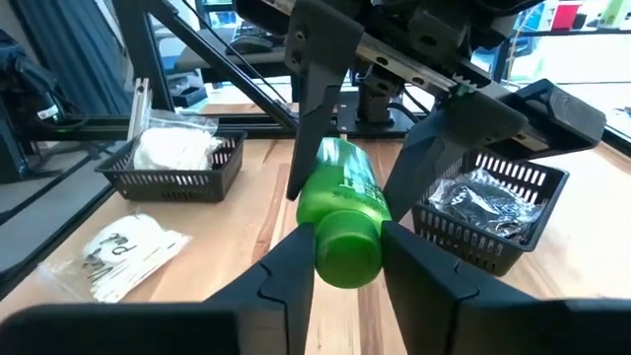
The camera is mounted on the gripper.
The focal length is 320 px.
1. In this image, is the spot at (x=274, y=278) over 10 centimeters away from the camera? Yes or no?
no
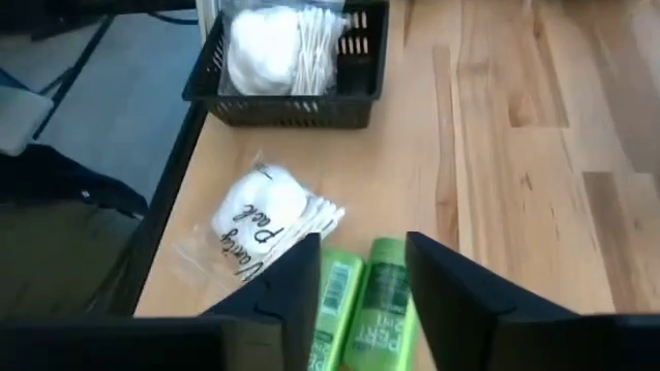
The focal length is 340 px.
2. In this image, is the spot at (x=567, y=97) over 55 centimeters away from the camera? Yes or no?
no
